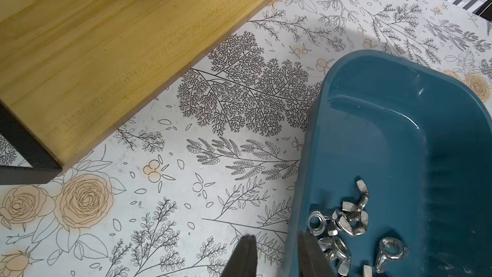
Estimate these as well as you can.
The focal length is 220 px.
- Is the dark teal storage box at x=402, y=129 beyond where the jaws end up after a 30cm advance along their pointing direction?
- no
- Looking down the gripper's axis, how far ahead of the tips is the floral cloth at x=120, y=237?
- Looks like 50mm.
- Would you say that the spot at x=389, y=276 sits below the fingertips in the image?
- Yes.
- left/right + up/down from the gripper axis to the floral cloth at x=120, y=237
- The gripper should go 119mm left and 66mm down.
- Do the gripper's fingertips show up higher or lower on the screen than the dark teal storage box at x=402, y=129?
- The gripper's fingertips are lower in the image.
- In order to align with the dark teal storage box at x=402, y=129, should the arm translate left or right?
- From what I can see, right.
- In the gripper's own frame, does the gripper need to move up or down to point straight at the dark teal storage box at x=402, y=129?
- The gripper should go down.
